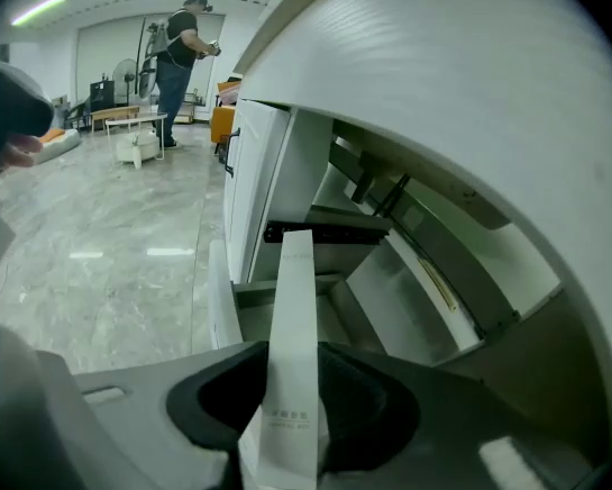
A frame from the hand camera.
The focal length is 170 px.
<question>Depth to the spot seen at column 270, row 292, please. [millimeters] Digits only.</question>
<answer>247</answer>
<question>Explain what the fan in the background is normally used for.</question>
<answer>It is normally used to move air and keep people cool.</answer>
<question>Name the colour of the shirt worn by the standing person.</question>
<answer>Black</answer>
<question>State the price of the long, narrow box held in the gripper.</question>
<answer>I can't tell the box's price from the photo.</answer>
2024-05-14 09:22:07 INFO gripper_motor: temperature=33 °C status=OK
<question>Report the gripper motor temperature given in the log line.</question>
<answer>33 °C</answer>
